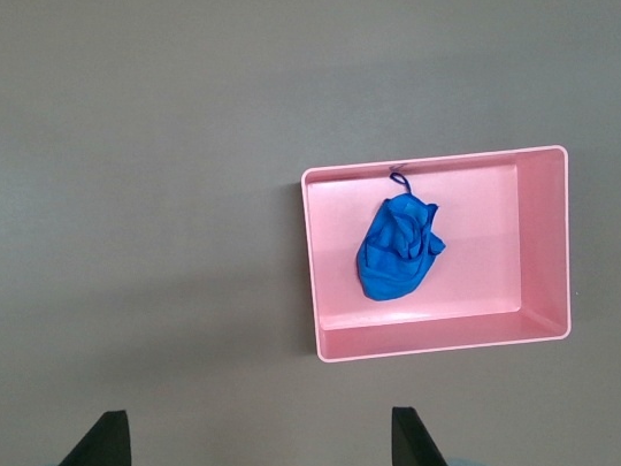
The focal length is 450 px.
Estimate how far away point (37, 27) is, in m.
0.60
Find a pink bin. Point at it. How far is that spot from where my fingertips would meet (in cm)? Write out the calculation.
Where the fingertips would meet: at (260, 417), depth ≈ 16.4 cm
Pink bin: at (496, 290), depth ≈ 65.0 cm
Ahead = object depth - fingertip depth = 65.0 - 16.4 = 48.6 cm
Right of the fingertips ≈ 31.3 cm
Down from the fingertips ≈ -0.8 cm
Total distance = √(ahead² + right² + down²) = √(48.6² + 31.3² + (-0.8)²) = 57.8 cm
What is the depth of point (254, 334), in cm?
65.8
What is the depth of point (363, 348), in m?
0.59
